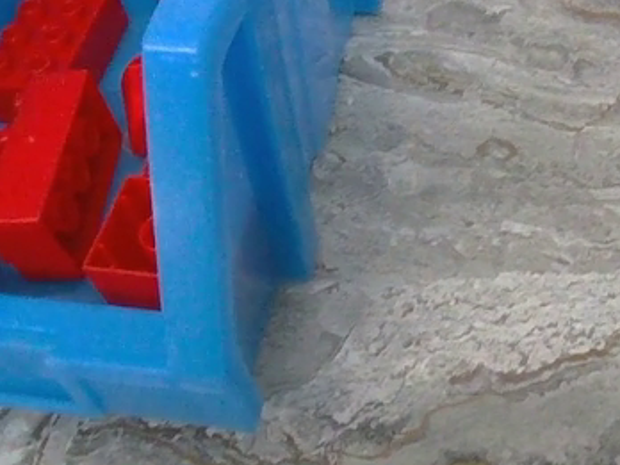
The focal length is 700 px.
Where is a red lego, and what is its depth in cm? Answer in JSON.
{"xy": [40, 211], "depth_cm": 19.9}
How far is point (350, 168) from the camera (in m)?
0.251
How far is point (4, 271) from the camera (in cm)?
22.3
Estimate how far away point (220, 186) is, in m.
0.131
